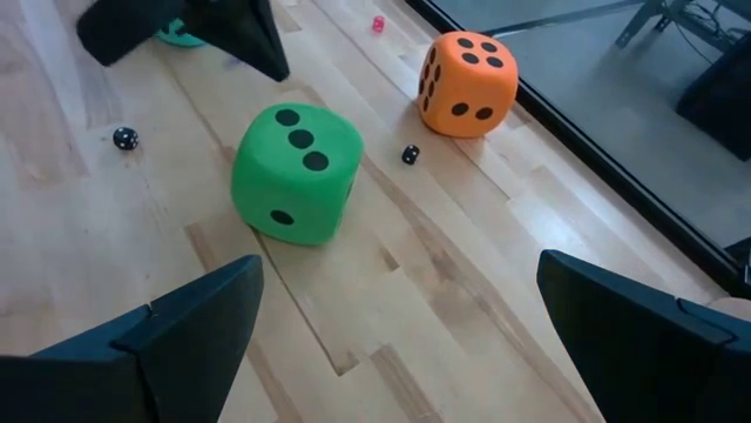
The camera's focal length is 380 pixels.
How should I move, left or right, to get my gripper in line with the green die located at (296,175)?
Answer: left
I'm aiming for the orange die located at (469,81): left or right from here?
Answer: right
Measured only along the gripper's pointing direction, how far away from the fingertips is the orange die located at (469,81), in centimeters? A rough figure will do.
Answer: 28 cm
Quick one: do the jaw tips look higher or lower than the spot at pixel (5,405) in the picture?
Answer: higher
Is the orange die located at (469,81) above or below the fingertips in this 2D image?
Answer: above
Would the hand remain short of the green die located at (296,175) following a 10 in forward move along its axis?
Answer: no
